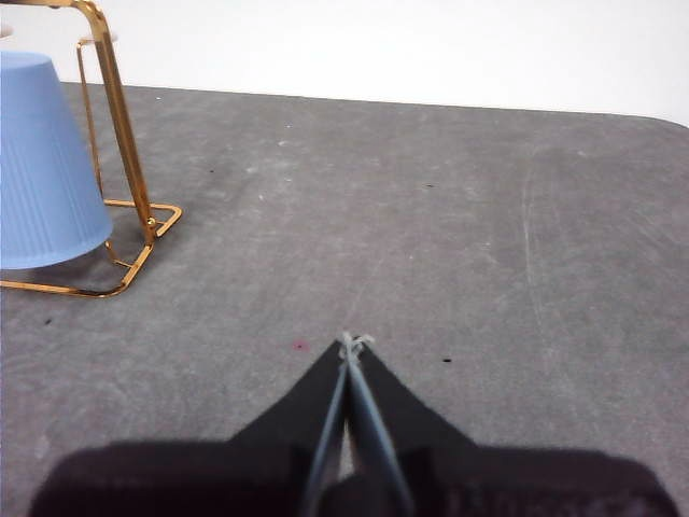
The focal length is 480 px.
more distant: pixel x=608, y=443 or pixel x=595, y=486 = Pixel x=608, y=443
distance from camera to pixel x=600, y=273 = 373 millimetres
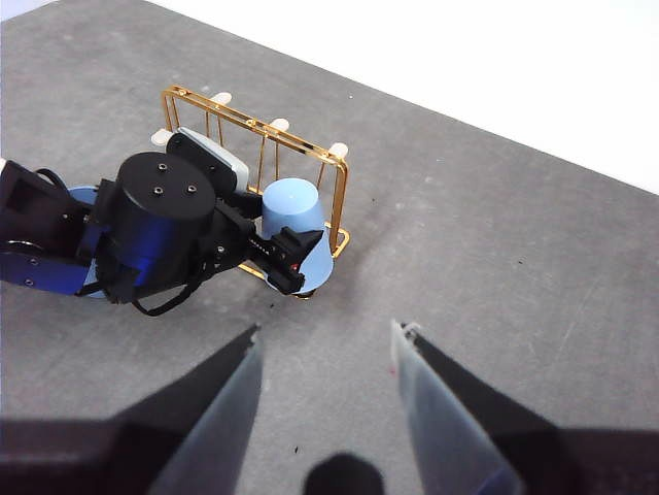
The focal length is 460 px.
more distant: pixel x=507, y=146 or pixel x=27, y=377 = Pixel x=507, y=146
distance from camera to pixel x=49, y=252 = 315 millimetres
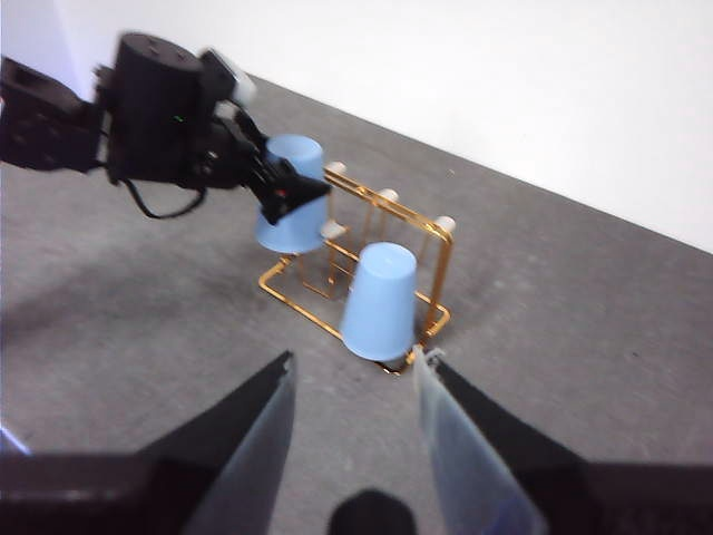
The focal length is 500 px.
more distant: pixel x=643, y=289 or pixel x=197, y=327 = Pixel x=643, y=289
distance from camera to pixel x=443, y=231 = 489 millimetres
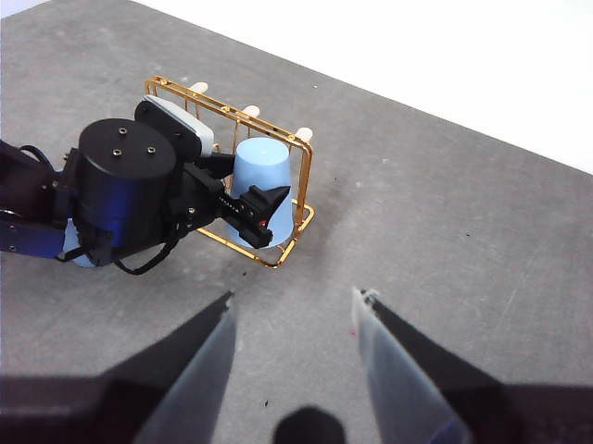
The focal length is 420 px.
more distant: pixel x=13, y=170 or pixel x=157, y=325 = Pixel x=157, y=325
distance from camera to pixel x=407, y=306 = 542 millimetres
